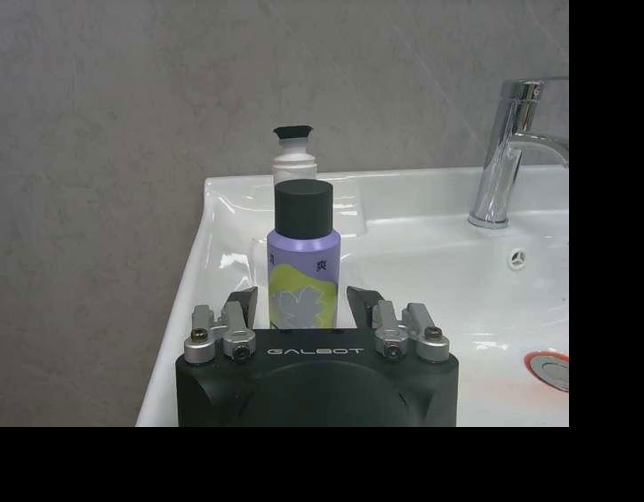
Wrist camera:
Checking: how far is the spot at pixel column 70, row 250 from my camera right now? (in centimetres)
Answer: 50.0 centimetres
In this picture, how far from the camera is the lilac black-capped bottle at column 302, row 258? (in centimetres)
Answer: 19.1 centimetres
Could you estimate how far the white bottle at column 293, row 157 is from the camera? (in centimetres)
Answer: 30.0 centimetres
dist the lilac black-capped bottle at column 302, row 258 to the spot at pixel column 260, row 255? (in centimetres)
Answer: 24.1 centimetres
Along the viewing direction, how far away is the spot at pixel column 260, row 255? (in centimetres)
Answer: 42.8 centimetres
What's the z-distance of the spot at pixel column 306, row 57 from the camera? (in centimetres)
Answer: 45.9 centimetres
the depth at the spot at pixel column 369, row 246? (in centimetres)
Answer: 44.1 centimetres
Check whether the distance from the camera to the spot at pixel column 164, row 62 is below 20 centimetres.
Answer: no
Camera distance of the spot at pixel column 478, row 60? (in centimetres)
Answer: 49.1 centimetres
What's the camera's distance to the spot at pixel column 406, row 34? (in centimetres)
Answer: 46.6 centimetres
